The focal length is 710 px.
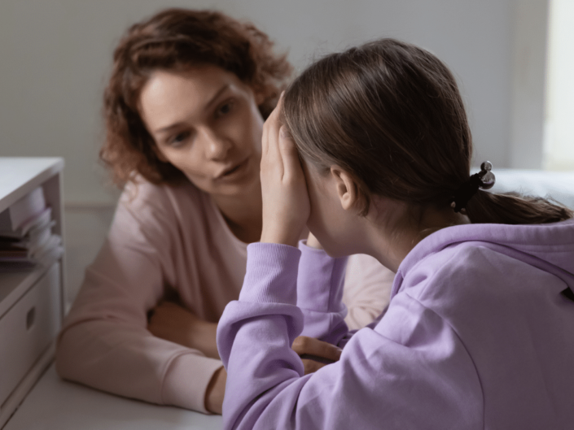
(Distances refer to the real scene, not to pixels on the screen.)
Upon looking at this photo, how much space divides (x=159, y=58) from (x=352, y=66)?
0.59m

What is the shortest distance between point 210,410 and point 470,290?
55 cm

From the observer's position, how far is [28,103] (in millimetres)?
1834

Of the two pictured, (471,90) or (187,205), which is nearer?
(187,205)

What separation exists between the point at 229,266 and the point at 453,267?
2.68ft

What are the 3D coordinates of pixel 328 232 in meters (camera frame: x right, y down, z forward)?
(0.05, 0.02, 0.92)

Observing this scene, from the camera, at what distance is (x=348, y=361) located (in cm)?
73

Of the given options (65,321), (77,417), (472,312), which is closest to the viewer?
(472,312)

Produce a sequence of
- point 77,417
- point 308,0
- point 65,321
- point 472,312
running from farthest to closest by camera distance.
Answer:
1. point 308,0
2. point 65,321
3. point 77,417
4. point 472,312

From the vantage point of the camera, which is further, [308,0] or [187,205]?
[308,0]

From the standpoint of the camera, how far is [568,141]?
2.05 metres

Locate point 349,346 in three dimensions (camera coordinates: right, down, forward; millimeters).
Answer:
(65, 138, 748)

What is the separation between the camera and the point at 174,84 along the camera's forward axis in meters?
1.30

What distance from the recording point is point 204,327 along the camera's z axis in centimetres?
133

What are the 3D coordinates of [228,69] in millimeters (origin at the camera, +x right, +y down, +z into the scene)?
(-113, -280, 1371)

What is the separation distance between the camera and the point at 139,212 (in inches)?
55.3

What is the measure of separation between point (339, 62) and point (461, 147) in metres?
0.17

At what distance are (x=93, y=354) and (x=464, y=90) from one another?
109 cm

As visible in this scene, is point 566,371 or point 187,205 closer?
point 566,371

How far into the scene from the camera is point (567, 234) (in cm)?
72

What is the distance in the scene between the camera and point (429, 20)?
71.5 inches

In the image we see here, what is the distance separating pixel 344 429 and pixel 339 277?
39 centimetres

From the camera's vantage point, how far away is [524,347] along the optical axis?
27.4 inches
